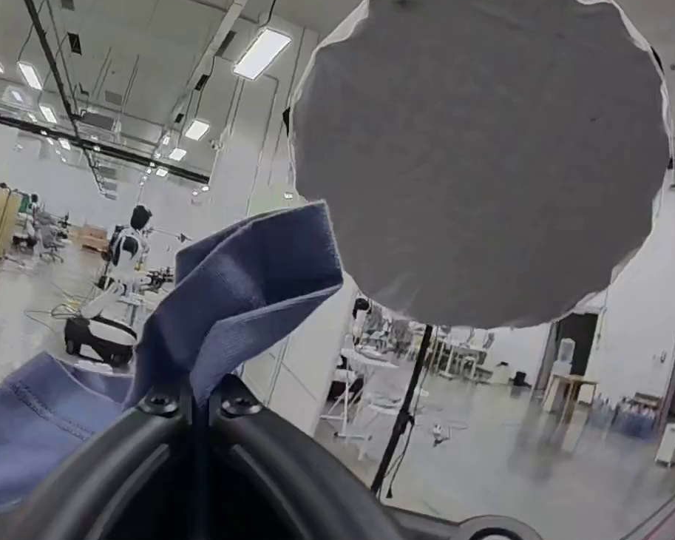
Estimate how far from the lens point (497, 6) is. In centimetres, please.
Roughly 61.5 cm.

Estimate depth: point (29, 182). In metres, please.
The camera is 5.805 m from point (29, 182).

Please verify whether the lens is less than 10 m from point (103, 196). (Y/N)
Y

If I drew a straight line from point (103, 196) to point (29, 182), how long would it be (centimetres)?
It's about 142.6 cm.

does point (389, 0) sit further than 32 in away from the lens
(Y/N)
N

